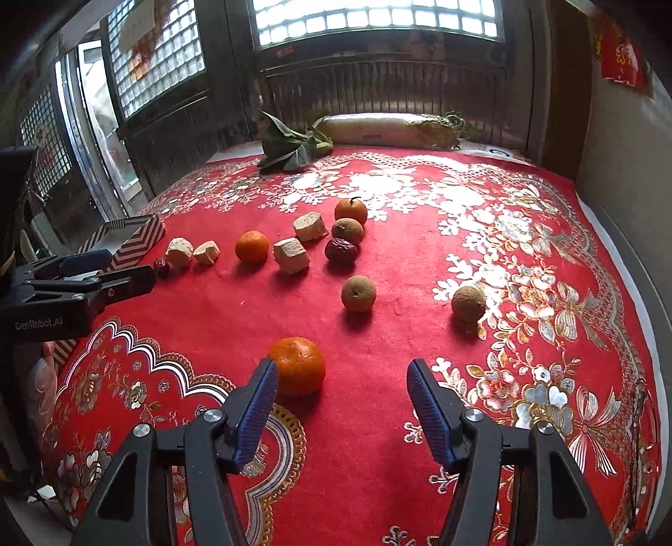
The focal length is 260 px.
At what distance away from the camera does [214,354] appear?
16.9cm

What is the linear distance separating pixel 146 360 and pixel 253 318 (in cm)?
10.4

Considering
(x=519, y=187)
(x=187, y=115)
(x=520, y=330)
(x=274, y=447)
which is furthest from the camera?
(x=187, y=115)

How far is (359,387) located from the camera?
144mm

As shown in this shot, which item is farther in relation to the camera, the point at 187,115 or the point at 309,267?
the point at 187,115

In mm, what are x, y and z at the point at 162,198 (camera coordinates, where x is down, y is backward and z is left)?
(-216, -433, 379)

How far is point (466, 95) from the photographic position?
41.0 centimetres

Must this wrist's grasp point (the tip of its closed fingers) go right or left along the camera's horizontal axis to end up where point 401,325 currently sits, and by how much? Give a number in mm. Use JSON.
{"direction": "right", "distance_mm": 41}

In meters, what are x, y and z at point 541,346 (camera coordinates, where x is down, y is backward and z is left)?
(0.033, -0.137, -0.142)

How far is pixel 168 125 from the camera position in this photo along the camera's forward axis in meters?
0.678

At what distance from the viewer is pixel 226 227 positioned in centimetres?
29.1

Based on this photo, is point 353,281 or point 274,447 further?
point 353,281

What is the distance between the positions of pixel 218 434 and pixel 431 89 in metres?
0.698

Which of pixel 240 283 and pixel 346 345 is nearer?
pixel 346 345

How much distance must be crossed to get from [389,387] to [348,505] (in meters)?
0.071

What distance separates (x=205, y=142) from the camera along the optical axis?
2.357 feet

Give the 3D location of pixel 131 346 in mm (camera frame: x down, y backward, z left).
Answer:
(44, -180, 191)

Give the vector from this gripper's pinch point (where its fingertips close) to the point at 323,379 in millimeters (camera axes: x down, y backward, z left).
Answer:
(9, -10, 9)

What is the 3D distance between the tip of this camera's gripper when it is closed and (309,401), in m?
0.031

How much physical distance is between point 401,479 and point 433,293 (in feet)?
0.425

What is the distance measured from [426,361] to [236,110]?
85.2 centimetres

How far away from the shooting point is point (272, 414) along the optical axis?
13.7 cm

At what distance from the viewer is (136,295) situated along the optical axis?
0.124 metres

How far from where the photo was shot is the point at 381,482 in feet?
0.345

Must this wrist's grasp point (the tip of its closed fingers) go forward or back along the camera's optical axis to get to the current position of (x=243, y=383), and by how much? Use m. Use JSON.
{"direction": "forward", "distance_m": 0.022}

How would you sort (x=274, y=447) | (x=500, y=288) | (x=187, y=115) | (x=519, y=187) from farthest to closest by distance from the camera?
(x=187, y=115) > (x=519, y=187) > (x=500, y=288) > (x=274, y=447)
